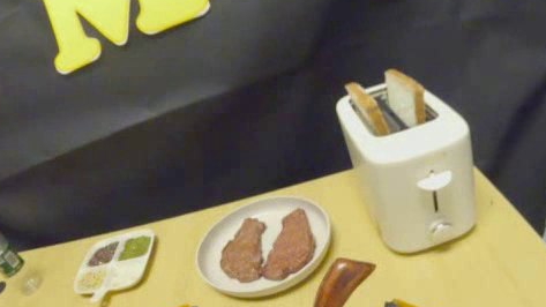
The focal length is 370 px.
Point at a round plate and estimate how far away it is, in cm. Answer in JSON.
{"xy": [269, 209], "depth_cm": 60.3}
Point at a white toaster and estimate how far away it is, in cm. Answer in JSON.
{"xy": [412, 163], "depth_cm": 36.2}
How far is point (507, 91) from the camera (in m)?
0.687
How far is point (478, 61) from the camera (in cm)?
67.2
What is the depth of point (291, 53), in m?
0.679
